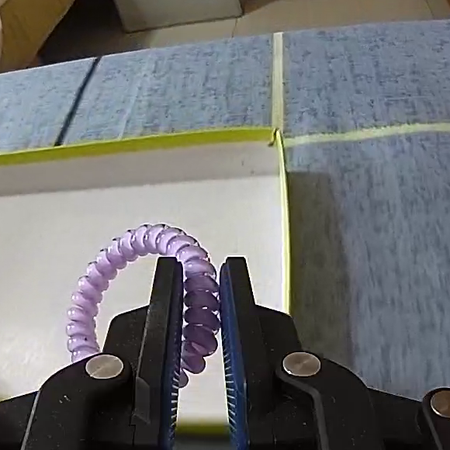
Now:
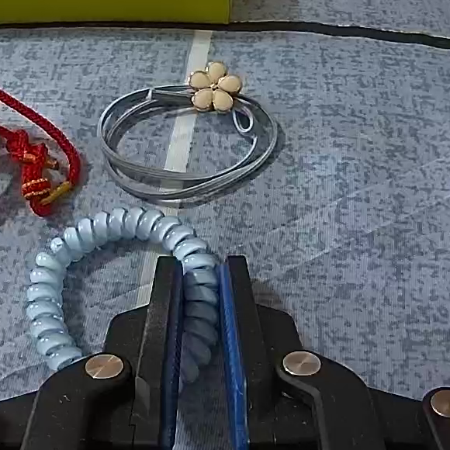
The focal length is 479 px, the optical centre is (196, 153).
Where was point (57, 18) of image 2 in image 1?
hidden
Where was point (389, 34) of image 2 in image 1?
hidden
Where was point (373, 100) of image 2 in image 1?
out of view
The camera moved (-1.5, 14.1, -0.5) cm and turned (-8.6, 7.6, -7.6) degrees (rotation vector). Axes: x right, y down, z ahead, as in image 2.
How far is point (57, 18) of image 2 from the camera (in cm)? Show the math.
In image 1: hidden, so can't triangulate
Estimated depth ~ 19.4 cm
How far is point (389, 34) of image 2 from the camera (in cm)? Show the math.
In image 1: hidden, so can't triangulate
Estimated depth ~ 18.3 cm
